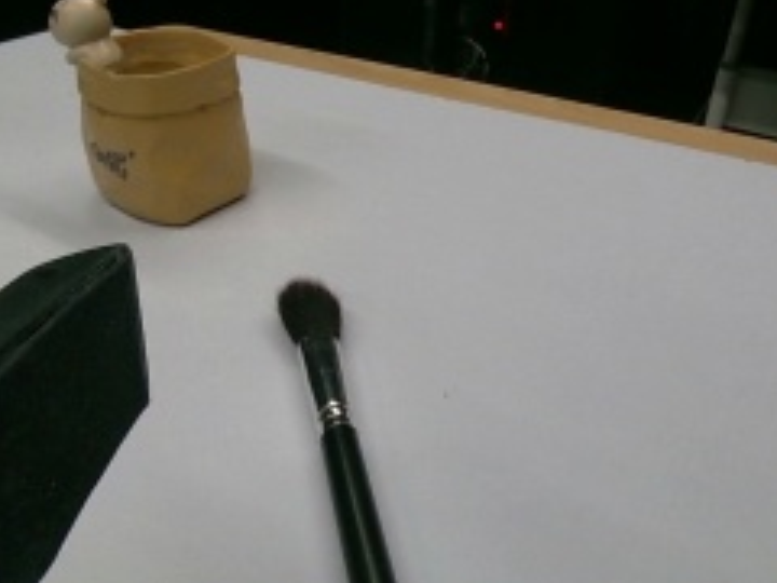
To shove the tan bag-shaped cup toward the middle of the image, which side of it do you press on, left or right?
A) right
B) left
B)
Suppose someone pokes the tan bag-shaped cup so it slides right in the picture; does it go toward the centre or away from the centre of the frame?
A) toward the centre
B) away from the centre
A)
